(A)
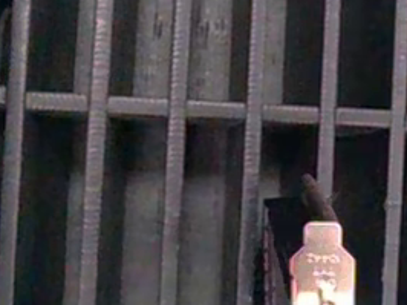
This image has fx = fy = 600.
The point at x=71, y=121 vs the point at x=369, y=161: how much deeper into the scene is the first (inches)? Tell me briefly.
2.9 inches more distance.
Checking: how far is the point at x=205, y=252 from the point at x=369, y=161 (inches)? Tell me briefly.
I'd say 5.8 inches.
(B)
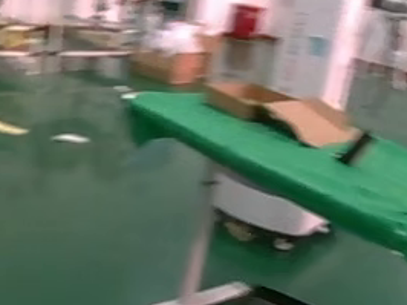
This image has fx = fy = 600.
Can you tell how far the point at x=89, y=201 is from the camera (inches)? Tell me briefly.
Looks like 107.0 inches.
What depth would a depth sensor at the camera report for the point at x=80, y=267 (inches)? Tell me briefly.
The depth is 85.9 inches.
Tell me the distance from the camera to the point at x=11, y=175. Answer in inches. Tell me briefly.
Roughly 113.0 inches.
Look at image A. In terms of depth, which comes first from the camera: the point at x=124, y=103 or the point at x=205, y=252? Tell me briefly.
Going with the point at x=124, y=103.
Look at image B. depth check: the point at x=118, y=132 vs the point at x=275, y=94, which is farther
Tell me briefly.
Looks like the point at x=118, y=132.
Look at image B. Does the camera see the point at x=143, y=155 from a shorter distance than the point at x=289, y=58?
no
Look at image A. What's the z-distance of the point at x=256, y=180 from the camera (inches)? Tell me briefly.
That's 12.7 inches.
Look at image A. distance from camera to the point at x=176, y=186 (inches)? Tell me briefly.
It's roughly 12.7 inches from the lens.
